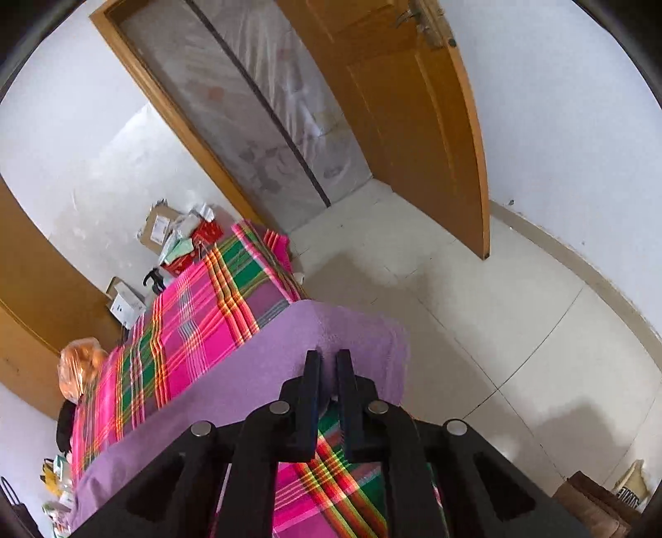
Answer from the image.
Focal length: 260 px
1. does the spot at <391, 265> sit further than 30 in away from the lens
Yes.
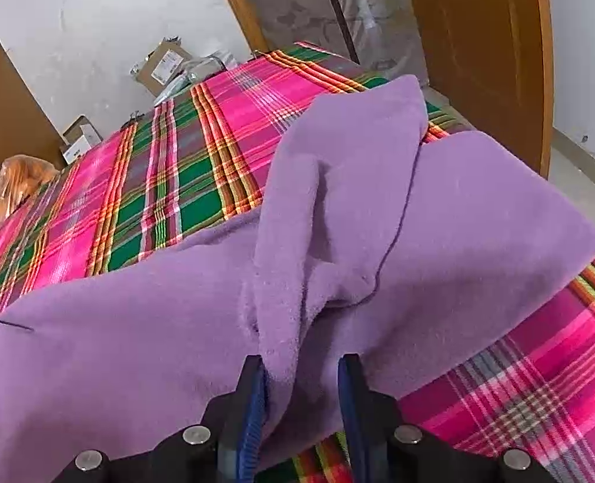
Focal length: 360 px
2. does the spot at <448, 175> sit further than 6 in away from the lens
Yes.
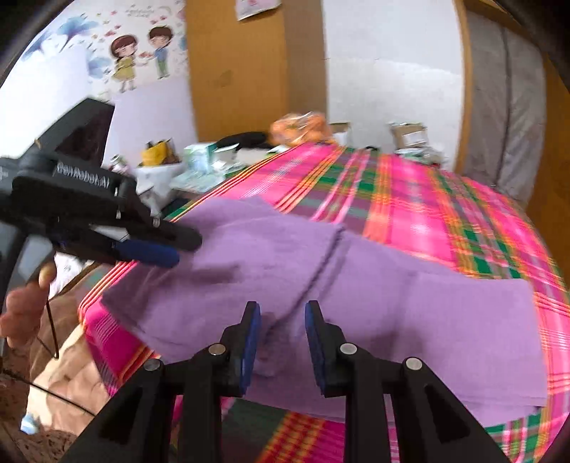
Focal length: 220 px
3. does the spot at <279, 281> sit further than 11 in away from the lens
No.
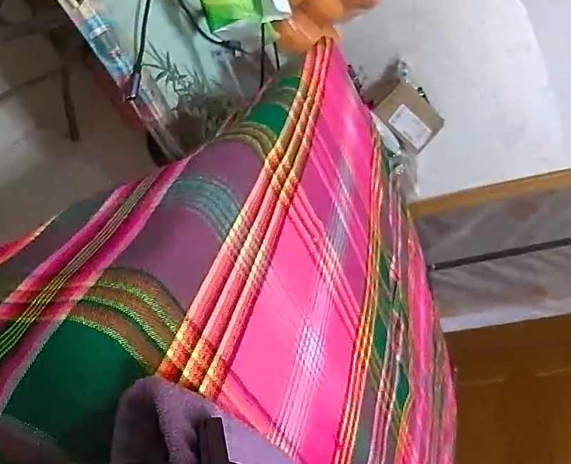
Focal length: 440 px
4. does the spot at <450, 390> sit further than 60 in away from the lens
No.
